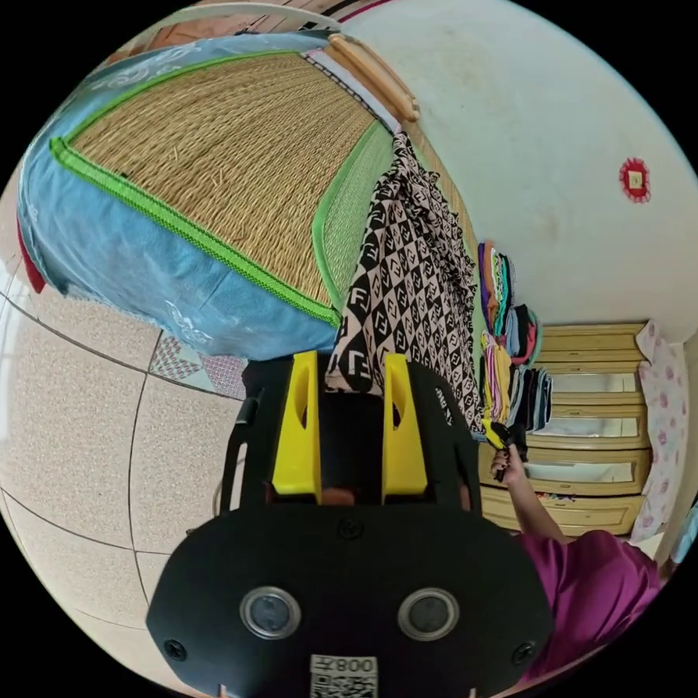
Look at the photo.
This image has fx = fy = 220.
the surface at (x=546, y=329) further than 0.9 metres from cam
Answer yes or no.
Yes.

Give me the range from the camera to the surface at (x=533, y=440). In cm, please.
~149.9 centimetres.

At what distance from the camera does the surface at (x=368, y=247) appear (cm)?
~27.5 centimetres.

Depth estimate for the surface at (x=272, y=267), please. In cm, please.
~19.7 centimetres.

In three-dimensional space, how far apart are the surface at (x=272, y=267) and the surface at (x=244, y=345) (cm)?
~15.9 centimetres.

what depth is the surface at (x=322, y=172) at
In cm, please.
~25.9 centimetres.

